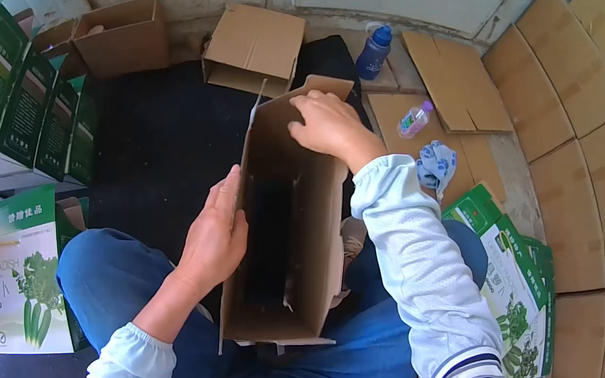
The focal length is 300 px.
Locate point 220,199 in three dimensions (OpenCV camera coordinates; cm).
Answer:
(-9.3, 1.1, 33.1)

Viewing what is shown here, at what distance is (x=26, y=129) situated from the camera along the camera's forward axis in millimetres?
404

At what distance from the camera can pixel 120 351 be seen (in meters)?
0.23

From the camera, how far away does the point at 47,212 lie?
0.42 meters

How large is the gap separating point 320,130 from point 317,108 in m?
0.03

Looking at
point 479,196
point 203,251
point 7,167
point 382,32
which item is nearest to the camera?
point 203,251

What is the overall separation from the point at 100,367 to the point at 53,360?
653 millimetres

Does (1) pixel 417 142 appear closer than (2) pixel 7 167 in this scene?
No

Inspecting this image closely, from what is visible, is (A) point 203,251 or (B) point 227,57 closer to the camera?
(A) point 203,251

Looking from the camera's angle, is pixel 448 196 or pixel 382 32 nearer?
pixel 382 32

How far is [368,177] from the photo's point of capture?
29.9 centimetres

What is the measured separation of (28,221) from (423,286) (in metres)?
0.67

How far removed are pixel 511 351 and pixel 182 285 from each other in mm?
917

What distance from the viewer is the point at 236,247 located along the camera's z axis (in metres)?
0.32

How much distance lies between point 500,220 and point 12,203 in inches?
52.04

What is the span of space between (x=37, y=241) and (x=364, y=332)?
612mm

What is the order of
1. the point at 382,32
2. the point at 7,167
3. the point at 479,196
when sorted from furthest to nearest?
the point at 479,196
the point at 382,32
the point at 7,167

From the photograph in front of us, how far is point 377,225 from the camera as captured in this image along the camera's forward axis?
304mm

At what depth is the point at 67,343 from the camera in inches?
14.03

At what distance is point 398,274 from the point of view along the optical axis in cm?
29.5

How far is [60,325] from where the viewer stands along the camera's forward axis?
14.27 inches

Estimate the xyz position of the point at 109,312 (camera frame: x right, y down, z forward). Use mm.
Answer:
(-215, 137, 262)

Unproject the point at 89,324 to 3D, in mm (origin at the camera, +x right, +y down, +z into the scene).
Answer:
(-244, 155, 254)
